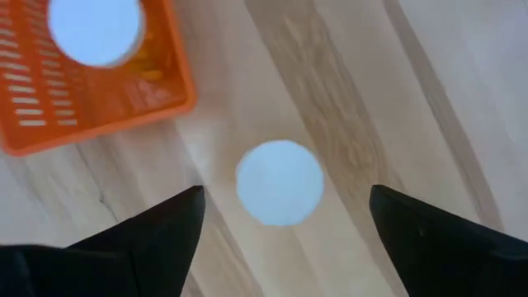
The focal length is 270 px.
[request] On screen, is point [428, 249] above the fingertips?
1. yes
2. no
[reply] 2
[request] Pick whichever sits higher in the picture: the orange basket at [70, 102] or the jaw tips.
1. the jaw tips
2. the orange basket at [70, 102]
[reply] 2
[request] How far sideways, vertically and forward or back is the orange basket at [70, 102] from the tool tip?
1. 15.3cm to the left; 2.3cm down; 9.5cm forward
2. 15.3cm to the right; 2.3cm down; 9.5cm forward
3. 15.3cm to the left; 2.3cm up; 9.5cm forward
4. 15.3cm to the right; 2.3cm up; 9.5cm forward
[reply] 3
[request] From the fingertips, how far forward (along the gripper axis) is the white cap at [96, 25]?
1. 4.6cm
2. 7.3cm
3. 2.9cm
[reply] 1
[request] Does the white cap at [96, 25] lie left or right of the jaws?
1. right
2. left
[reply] 2
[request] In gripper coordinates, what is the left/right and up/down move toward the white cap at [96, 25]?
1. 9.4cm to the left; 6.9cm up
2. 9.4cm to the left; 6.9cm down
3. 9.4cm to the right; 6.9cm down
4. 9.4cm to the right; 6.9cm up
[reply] 1
